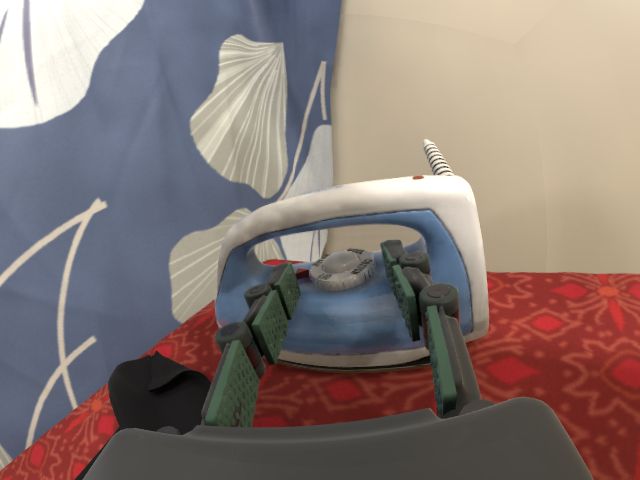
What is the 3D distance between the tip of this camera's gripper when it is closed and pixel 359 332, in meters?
0.04

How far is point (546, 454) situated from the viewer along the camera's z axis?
2.3cm

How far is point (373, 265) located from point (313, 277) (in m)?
0.04

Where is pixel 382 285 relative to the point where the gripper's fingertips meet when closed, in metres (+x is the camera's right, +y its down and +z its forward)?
(0.031, 0.006, 0.023)

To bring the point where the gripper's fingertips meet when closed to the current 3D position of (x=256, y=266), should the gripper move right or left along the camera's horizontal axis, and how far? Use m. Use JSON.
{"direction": "left", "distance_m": 0.064}

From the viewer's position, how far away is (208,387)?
0.20 meters

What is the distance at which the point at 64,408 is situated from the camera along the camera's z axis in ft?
0.70

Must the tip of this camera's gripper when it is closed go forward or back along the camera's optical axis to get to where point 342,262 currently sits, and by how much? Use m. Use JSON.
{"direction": "forward", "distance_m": 0.039}

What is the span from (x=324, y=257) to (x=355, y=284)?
0.151 ft

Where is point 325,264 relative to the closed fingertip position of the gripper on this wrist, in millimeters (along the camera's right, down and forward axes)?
(-7, -7, 45)

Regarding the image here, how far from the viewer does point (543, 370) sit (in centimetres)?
13.4

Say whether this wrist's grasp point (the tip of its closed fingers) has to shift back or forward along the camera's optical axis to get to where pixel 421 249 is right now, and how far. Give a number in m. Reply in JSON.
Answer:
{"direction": "forward", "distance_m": 0.032}

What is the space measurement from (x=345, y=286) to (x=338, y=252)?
0.118ft

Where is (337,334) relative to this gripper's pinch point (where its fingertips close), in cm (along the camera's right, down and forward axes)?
(0.0, 3.7, 1.5)

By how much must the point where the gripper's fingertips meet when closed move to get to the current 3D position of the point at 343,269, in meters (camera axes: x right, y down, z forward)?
(0.006, -0.004, 0.037)

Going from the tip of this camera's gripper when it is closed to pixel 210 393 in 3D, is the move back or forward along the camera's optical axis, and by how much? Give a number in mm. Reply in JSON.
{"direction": "back", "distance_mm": 88}

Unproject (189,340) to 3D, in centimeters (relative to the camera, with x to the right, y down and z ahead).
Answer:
(-14.1, 10.8, 27.7)

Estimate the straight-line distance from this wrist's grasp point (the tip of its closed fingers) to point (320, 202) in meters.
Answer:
0.05

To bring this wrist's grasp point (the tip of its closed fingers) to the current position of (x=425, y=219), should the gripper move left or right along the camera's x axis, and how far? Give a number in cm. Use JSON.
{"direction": "right", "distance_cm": 5.5}

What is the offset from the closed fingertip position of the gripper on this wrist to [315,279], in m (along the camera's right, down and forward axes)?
(-0.014, 0.003, 0.039)
